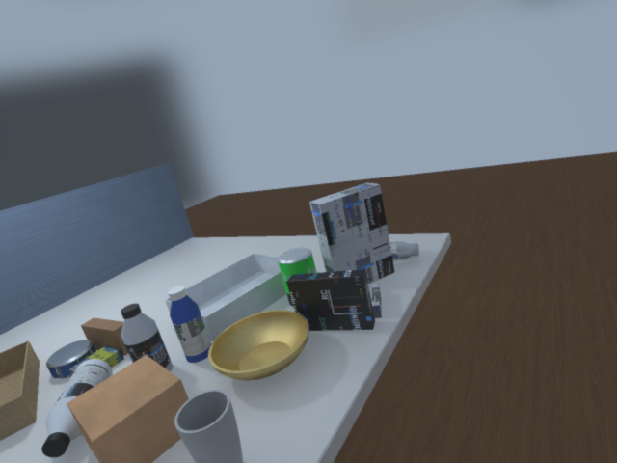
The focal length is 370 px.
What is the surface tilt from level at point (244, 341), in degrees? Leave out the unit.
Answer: 40
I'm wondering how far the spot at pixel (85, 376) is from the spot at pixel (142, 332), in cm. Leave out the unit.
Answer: 11.0
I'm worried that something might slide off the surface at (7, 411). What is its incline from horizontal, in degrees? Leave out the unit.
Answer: 90
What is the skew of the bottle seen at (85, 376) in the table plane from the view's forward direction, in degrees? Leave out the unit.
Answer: 9
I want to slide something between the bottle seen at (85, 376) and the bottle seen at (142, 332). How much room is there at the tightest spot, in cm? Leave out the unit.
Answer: 4.3
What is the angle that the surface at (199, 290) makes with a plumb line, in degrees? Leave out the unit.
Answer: 0
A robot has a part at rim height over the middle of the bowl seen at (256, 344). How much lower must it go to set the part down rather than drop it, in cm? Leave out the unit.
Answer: 4.1
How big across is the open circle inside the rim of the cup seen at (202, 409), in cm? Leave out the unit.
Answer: 5.6
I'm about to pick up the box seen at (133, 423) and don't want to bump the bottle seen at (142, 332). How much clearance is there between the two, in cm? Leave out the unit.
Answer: 4.6
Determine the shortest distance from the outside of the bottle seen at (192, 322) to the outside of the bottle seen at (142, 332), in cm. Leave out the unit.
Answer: 2.5
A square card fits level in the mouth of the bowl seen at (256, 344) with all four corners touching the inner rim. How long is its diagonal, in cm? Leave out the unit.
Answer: 16.2
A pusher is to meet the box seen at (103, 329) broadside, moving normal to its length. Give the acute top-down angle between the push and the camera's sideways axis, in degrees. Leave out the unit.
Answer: 58
